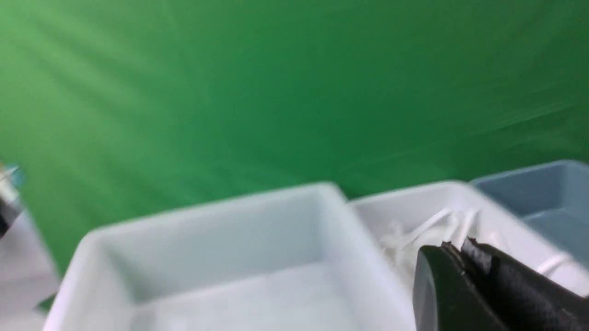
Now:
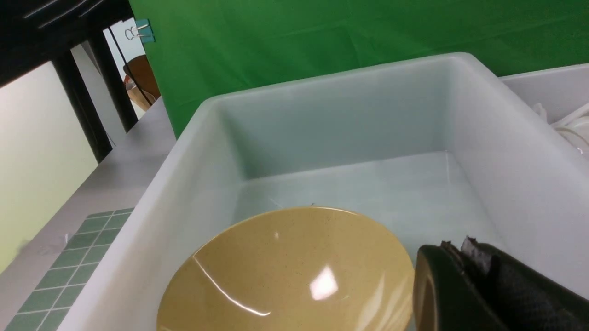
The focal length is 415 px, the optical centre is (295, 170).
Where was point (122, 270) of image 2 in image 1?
out of view
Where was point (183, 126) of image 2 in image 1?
[61, 258]
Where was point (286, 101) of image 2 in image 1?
[171, 232]
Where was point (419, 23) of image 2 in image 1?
[290, 159]
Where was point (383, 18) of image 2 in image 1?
[258, 156]
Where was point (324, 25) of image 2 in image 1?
[204, 163]
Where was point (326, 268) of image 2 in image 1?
out of view
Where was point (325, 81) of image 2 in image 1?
[208, 212]
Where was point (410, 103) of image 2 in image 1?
[287, 225]
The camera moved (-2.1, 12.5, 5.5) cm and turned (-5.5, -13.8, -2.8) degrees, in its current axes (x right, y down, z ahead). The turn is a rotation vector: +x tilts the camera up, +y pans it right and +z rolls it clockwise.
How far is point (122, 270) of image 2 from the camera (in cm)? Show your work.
Same point in image 1: out of view, so can't triangulate
Depth by eye ≈ 32.4 cm
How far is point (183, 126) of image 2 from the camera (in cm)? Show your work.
Same point in image 1: (61, 258)
Lens distortion: small
Without the rotation = (61, 258) rotated by (5.5, 13.8, 2.8) degrees = (179, 203)
Shift in y = 203 - 126 = 77 px
Pixels from centre = 203 - 170 = 33 px
Depth = (focal length × move down - pixels from centre × move ahead) / shift = (415 × 12.5 - 33 × 5.5) / 77 = (5187.5 - 181.5) / 77 = 5006 / 77 = 65.0 cm
